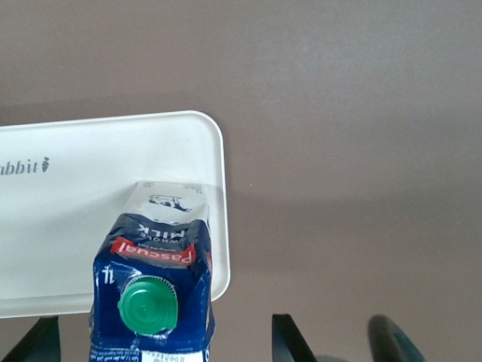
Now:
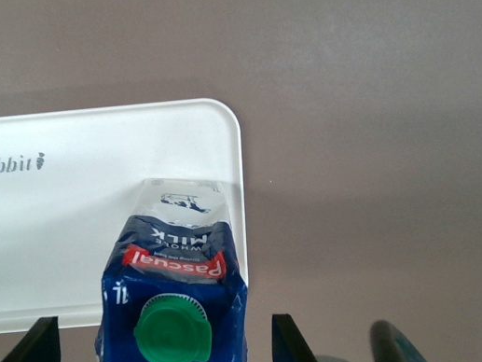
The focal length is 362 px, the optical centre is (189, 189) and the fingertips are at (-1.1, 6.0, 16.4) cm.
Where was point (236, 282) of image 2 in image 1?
[201, 267]
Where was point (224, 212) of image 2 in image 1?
[203, 211]
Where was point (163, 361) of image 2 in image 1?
[140, 328]
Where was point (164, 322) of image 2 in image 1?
[142, 298]
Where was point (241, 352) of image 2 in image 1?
[206, 324]
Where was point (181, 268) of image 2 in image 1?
[159, 256]
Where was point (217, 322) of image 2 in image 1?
[184, 298]
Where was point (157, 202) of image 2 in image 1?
[145, 202]
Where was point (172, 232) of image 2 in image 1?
[156, 228]
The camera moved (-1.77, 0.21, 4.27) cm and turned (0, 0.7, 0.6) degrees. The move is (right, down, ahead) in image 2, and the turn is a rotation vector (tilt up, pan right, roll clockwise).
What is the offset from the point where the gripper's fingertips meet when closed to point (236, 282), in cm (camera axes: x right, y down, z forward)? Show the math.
Match in image 1: (201, 267)
Lens distortion: small
With the camera's turn undone = (201, 267) rotated by (0, -0.7, -0.6) degrees = (197, 267)
Shift in x = 197 - 236 = -39 px
Pixels from centre = 197 - 189 = 8 px
Depth = (focal length · move right - pixels from centre · move ahead) / shift = (362 · (-1.77) - 8 · 4.27) / (-39) = (-640.74 - 34.16) / (-39) = -674.9 / (-39) = 17.3 cm
Right of the camera = (x - centre x) · depth / focal length = (236 - 189) · 17.3 / 362 = 2.2 cm
Down from the camera = (y - centre y) · depth / focal length = (282 - 189) · 17.3 / 362 = 4.4 cm
Offset = (right, down, depth) - fingertips = (2.2, 4.4, 17.3) - (-1.1, 6.0, 16.4) = (3.3, -1.6, 0.9) cm
If I closed now, would that point be between the fingertips? maybe
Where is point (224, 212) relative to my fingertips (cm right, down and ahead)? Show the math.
Match in image 1: (203, 211)
Lens distortion: small
With the camera's turn undone = (203, 211) rotated by (0, -0.7, -0.6) degrees = (199, 211)
Shift in x = 199 - 224 = -25 px
Pixels from centre = 199 - 189 = 10 px
Depth = (focal length · move right - pixels from centre · move ahead) / shift = (362 · (-1.77) - 10 · 4.27) / (-25) = (-640.74 - 42.7) / (-25) = -683.44 / (-25) = 27.3 cm
Right of the camera = (x - centre x) · depth / focal length = (224 - 189) · 27.3 / 362 = 2.6 cm
Down from the camera = (y - centre y) · depth / focal length = (212 - 189) · 27.3 / 362 = 1.7 cm
Offset = (right, down, depth) - fingertips = (2.6, 1.7, 27.3) - (-1.1, 6.0, 16.4) = (3.7, -4.3, 10.9) cm
If I closed now, would that point be between the fingertips? no
